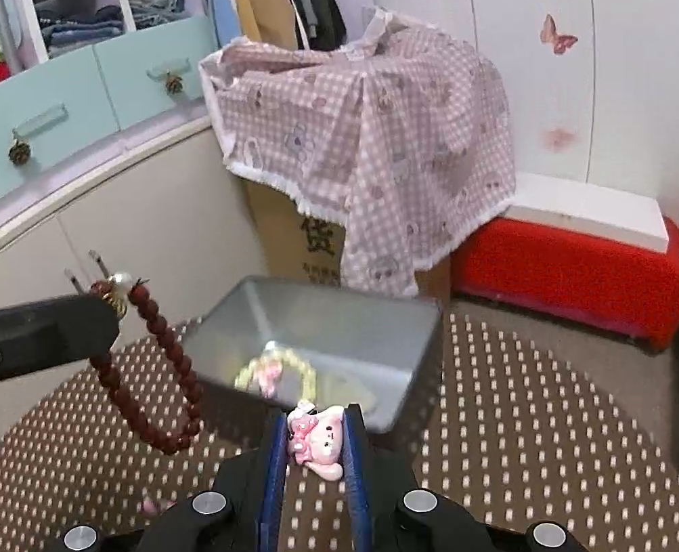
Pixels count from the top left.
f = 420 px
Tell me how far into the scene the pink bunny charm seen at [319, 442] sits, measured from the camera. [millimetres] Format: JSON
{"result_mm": 118}
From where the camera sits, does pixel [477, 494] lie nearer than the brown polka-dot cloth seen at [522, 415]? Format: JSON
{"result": true}
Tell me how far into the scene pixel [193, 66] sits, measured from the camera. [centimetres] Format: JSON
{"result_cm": 99.8}
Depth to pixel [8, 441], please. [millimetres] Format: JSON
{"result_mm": 274}
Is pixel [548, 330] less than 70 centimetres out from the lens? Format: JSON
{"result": false}
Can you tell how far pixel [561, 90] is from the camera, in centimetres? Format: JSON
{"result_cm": 114.3}
